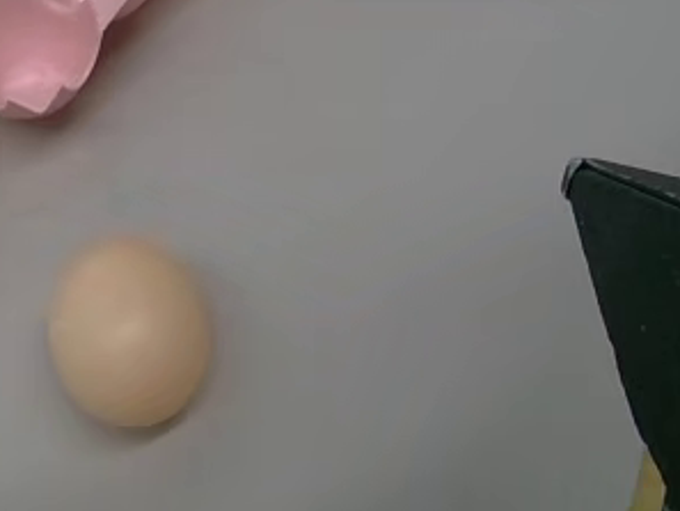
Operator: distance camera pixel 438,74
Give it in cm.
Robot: 28.9 cm
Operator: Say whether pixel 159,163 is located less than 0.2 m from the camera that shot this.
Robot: No
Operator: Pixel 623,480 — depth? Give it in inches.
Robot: 8.8 in
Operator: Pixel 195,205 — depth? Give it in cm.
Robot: 25.1 cm
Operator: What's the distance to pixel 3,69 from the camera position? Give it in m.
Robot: 0.257 m
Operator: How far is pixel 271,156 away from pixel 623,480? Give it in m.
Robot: 0.121 m
